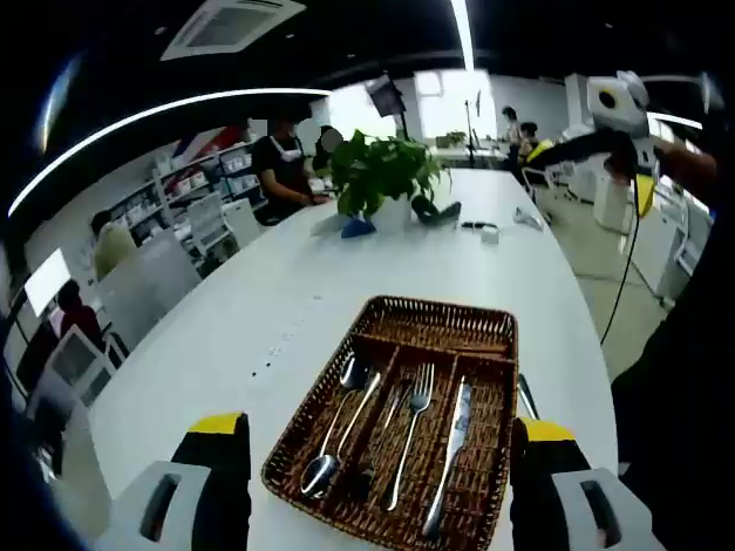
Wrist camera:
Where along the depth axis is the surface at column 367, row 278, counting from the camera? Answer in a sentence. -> It's 58.9 cm away.
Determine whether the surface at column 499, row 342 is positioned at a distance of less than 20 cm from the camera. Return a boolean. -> False
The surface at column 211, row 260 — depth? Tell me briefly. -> 255.4 cm or so.
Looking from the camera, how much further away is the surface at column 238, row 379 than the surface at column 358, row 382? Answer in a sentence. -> It's 5.3 cm farther away.
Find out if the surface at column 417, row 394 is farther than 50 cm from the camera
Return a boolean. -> False
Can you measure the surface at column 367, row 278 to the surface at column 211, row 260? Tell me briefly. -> Close to 272.3 cm.
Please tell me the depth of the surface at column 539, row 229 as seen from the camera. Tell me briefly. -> 67.0 cm.
